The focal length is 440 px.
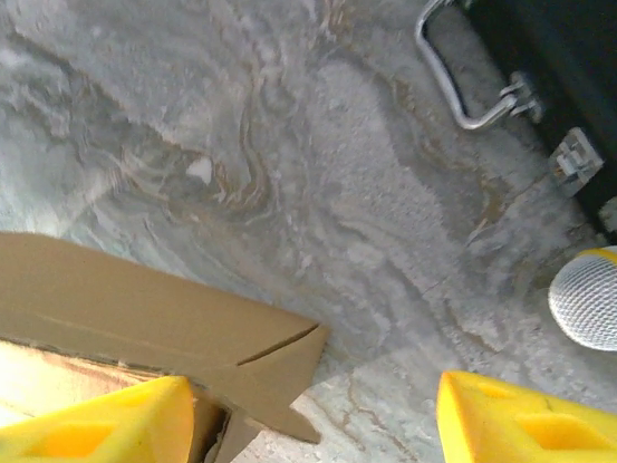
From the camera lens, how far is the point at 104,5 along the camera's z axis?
38.5 cm

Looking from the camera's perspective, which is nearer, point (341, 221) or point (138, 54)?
point (341, 221)

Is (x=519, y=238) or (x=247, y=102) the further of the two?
(x=247, y=102)

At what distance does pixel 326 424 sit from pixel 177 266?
0.139 meters

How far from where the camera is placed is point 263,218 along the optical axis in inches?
11.56

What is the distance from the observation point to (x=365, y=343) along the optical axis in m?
0.257

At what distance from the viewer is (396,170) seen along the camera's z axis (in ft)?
0.946

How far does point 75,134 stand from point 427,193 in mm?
274

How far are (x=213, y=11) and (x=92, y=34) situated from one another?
0.364 ft

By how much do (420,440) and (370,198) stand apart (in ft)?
0.477

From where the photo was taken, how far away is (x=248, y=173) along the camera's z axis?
306 mm

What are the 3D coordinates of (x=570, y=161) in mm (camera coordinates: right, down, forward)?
(142, -38, 234)

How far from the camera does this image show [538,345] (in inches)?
9.47

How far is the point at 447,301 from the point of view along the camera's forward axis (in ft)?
0.841

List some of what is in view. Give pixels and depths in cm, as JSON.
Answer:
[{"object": "black rectangular case", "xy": [578, 51], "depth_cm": 22.1}, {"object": "metal handle", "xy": [439, 76], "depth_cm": 29.6}]

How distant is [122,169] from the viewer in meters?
0.326

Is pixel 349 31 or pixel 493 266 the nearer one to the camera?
pixel 493 266

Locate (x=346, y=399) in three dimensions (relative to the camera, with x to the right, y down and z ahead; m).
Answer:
(0.022, 0.096, 0.249)
